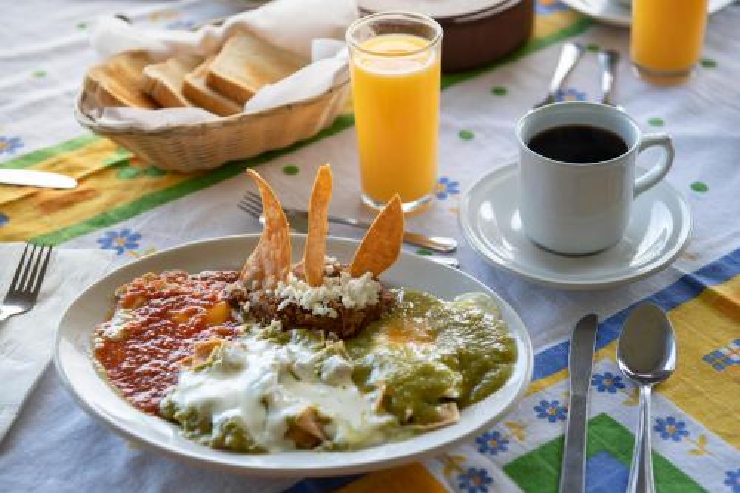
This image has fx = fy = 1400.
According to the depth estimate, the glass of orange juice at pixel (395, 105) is 40 inches from the camera.
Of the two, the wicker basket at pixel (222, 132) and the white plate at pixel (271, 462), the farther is the wicker basket.
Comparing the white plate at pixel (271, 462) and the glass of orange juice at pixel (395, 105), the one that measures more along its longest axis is the white plate.
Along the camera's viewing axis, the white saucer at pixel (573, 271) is 37 inches out.
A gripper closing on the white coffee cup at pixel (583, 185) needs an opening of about 4 inches.
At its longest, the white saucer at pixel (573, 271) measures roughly 6 inches.
